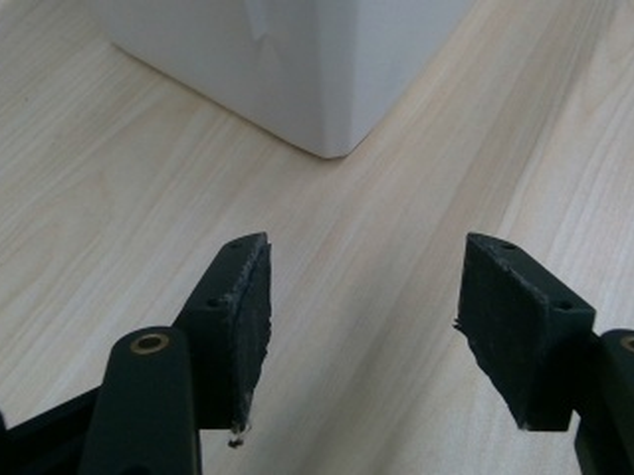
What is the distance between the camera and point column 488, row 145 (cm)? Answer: 19.9cm
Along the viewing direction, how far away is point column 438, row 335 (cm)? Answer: 16.5cm
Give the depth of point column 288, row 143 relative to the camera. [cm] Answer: 20.4cm
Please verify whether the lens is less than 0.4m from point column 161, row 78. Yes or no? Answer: Yes
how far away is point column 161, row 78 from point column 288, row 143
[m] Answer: 0.080m
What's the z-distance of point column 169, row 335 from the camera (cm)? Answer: 7.1cm
